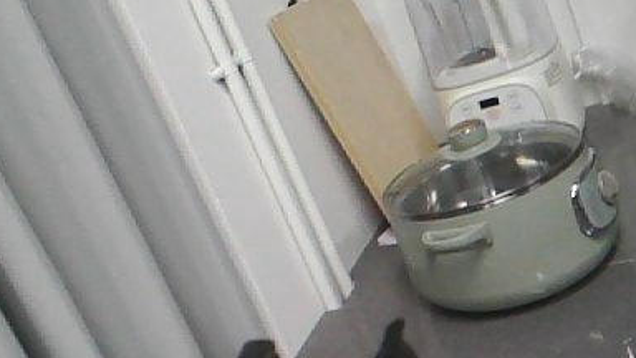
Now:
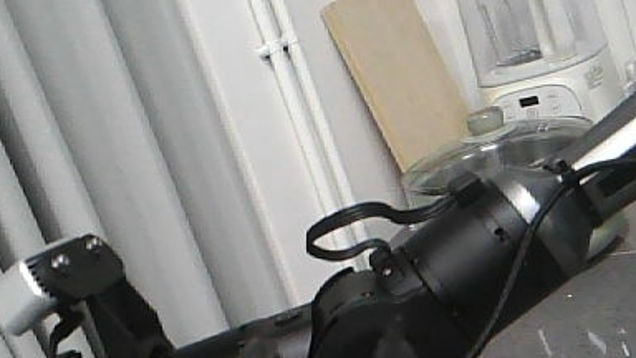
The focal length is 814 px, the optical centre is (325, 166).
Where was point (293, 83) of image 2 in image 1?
[251, 105]
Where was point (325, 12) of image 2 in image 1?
[272, 23]
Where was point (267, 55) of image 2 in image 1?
[222, 78]
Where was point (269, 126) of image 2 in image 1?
[230, 155]
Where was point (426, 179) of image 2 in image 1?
[404, 199]
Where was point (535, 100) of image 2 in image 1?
[496, 101]
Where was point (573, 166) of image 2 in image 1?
moved
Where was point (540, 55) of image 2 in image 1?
[494, 54]
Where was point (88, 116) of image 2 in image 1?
[39, 169]
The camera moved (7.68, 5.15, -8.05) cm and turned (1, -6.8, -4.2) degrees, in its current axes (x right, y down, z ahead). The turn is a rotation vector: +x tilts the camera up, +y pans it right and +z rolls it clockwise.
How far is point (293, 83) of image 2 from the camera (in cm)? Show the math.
Same point in image 1: (251, 105)
Lens distortion: small
Without the rotation = (251, 105) rotated by (-1, 6.8, 4.2) degrees = (352, 118)
Shift in x = 352 − 293 = 59 px
Pixels from centre = 352 − 325 = 27 px
Depth = (focal length × move right − pixels from centre × move ahead) ÷ shift = (814 × 7.68 − 27 × (-8.05)) ÷ 59 = (6251.52 − (-217.35)) ÷ 59 = 6468.87 ÷ 59 = 109.6 cm
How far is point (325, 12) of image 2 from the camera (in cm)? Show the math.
Same point in image 1: (272, 23)
Lens distortion: small
Without the rotation = (272, 23) rotated by (-1, 6.8, 4.2) degrees = (379, 38)
Shift in x = 379 − 325 = 54 px
Pixels from centre = 379 − 325 = 54 px
Depth = (focal length × move right − pixels from centre × move ahead) ÷ shift = (814 × 7.68 − 54 × (-8.05)) ÷ 54 = (6251.52 − (-434.7)) ÷ 54 = 6686.22 ÷ 54 = 123.8 cm
